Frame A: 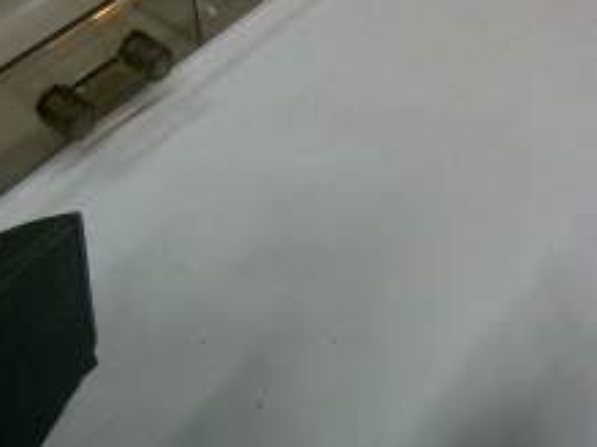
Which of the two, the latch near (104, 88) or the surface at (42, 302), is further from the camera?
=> latch near (104, 88)
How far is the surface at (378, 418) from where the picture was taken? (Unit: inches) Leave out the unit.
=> 4.6
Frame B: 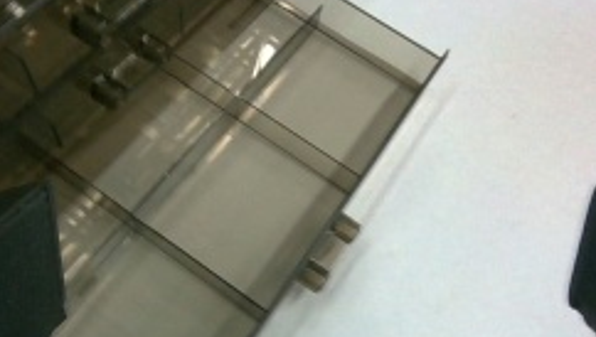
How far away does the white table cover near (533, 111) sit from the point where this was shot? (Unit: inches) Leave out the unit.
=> 11.3
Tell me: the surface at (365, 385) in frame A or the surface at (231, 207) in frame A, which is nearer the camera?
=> surface at (365, 385) in frame A
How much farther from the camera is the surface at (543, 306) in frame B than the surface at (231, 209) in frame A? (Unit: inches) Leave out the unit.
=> 3.7
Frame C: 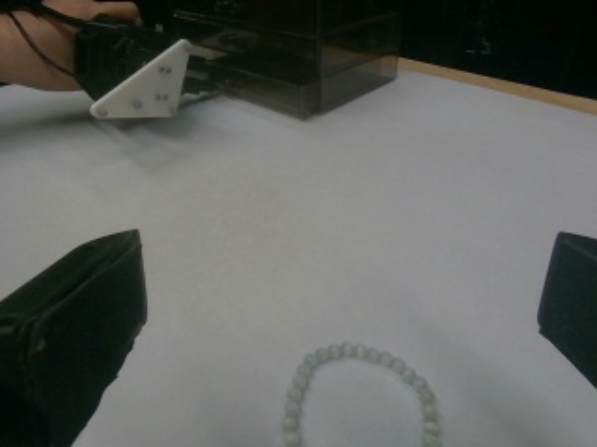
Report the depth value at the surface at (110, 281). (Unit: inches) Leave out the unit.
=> 2.9
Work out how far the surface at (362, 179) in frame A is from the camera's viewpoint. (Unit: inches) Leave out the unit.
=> 5.8
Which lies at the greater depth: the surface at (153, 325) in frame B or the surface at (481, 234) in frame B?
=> surface at (481, 234) in frame B
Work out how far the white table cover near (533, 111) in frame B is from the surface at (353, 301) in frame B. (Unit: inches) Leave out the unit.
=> 5.8
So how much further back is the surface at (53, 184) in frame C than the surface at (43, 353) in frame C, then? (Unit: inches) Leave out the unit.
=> 9.6
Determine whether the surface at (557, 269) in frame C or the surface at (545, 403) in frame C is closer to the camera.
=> surface at (557, 269) in frame C
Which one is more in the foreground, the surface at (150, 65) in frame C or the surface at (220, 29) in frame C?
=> surface at (150, 65) in frame C
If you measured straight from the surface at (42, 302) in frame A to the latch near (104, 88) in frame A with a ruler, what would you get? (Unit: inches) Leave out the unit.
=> 3.2
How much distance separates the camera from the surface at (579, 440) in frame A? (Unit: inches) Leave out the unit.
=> 4.5
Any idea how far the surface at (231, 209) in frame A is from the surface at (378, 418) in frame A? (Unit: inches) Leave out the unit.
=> 2.3
